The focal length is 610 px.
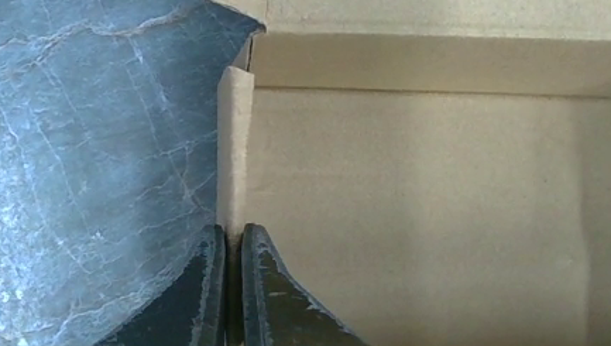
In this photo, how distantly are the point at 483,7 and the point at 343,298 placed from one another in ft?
0.311

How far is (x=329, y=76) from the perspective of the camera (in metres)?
0.175

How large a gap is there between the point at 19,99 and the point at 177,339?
0.398 feet

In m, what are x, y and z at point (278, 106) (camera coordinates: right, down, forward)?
(-0.009, -0.020, 0.186)

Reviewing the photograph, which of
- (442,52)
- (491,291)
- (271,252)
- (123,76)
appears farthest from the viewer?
(491,291)

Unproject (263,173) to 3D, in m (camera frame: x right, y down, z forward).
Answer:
(-0.013, 0.000, 0.186)

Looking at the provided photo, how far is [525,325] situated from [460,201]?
4.6 centimetres

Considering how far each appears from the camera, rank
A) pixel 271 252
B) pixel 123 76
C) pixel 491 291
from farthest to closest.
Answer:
pixel 491 291, pixel 123 76, pixel 271 252

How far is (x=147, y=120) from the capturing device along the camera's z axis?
0.182m

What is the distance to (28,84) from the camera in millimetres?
172

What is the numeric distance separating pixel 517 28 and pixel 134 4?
0.107 meters

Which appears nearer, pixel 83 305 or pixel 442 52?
pixel 442 52

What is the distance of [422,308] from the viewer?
0.649 feet

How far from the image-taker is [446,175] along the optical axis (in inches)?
7.83

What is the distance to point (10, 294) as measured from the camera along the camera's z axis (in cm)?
17.4

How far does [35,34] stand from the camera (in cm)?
17.2

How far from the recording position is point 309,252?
7.49 inches

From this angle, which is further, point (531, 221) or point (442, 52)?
point (531, 221)

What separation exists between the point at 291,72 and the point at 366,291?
7.3 cm

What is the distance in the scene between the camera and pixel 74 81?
0.577 ft

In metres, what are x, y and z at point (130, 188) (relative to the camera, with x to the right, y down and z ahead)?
(-0.054, 0.005, 0.182)

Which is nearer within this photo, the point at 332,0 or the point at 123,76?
the point at 332,0

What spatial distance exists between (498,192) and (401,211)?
0.108ft
